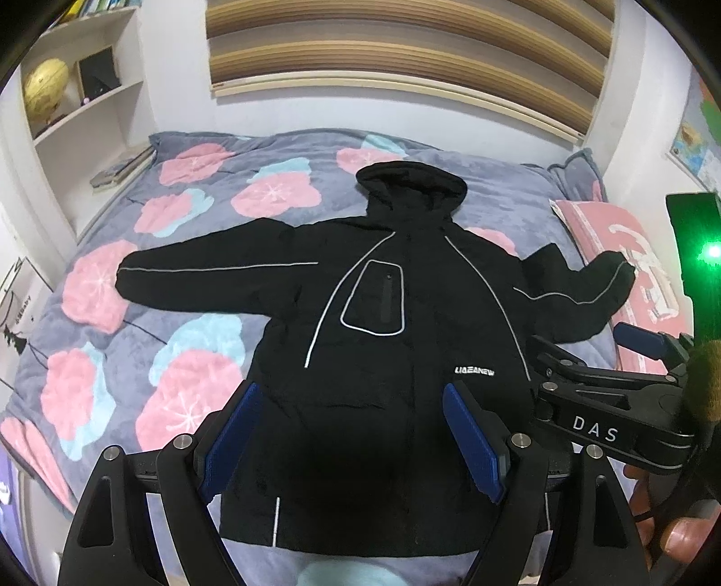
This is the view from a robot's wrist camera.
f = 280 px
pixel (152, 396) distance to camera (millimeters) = 343
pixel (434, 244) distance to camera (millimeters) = 559
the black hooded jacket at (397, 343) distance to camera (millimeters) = 428
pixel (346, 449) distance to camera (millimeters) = 325
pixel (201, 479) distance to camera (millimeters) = 62
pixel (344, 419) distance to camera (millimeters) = 349
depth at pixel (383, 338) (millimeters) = 432
